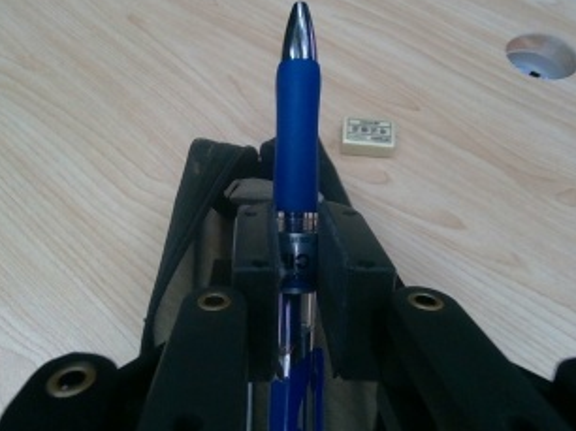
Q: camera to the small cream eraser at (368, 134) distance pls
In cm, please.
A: 25.6 centimetres.
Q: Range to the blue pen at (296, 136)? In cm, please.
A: 10.6 centimetres.
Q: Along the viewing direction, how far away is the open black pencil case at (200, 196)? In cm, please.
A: 17.4 centimetres.
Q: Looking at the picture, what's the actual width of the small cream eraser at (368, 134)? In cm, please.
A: 2.3 centimetres.
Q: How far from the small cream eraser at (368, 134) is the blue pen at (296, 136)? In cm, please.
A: 16.4 centimetres.
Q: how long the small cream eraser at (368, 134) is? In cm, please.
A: 3.2 centimetres.
